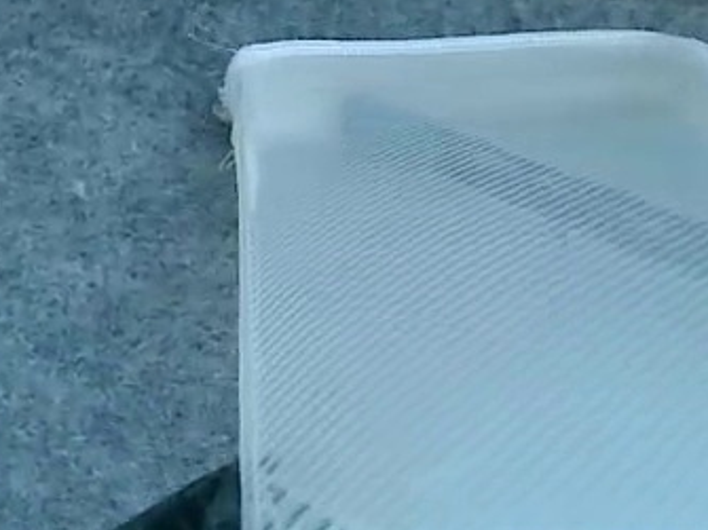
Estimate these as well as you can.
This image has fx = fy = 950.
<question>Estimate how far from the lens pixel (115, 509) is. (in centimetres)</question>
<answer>~26.1 cm</answer>
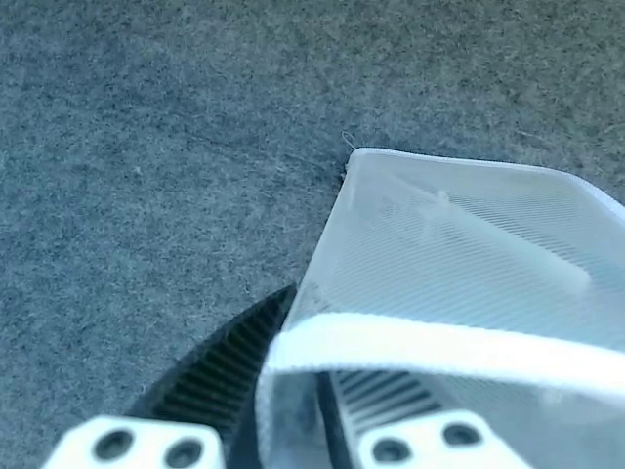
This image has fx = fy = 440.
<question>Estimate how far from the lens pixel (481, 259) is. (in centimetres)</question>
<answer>~25.0 cm</answer>
